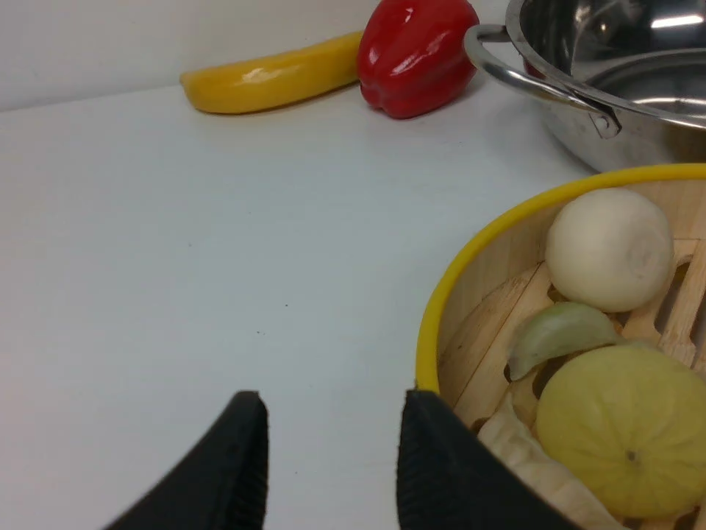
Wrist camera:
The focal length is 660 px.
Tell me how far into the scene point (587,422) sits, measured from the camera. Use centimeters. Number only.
21.0
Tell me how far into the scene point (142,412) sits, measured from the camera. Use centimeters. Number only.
29.1
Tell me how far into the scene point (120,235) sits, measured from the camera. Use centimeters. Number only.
39.3
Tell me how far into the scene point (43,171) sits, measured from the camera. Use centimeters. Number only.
46.0
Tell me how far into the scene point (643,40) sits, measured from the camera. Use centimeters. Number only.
47.4
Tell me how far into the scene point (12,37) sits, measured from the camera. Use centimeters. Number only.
49.5
